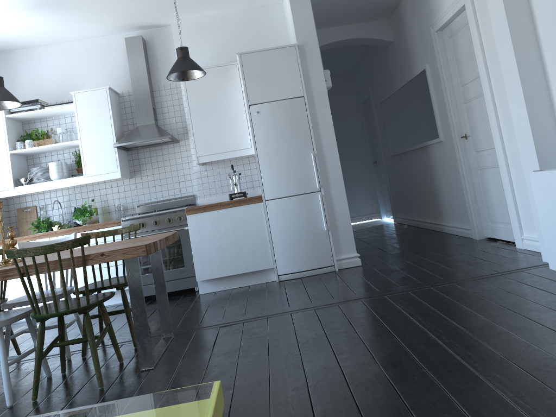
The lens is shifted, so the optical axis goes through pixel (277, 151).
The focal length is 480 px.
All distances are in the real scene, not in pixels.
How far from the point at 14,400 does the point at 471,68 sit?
464 cm

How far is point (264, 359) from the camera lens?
2.60m

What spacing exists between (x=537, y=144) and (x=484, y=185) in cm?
153

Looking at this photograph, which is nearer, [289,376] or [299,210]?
[289,376]

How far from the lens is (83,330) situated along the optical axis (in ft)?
10.7

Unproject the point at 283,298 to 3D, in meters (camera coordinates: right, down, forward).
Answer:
(0.04, 1.23, 4.00)

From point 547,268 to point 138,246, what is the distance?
2.87m

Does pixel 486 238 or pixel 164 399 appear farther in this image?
pixel 164 399

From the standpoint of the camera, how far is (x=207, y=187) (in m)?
5.53

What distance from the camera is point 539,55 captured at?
3.61 m

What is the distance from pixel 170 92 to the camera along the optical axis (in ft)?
18.9

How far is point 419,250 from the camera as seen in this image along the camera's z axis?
520cm

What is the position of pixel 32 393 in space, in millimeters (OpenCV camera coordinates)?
(-1320, 1299, 2568)

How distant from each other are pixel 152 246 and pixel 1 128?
349 cm

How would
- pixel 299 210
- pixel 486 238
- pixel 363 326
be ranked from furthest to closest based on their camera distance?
pixel 486 238 > pixel 299 210 > pixel 363 326

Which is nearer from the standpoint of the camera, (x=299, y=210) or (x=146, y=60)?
(x=299, y=210)

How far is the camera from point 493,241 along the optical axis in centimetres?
495

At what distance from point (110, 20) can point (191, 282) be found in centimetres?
303

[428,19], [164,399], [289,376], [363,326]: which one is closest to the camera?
[289,376]

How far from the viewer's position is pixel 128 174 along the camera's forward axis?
561 centimetres

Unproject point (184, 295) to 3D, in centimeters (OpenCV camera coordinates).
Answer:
(-96, 148, 494)

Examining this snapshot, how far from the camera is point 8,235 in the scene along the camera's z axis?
3.22m

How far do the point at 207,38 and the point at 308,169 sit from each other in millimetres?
2080
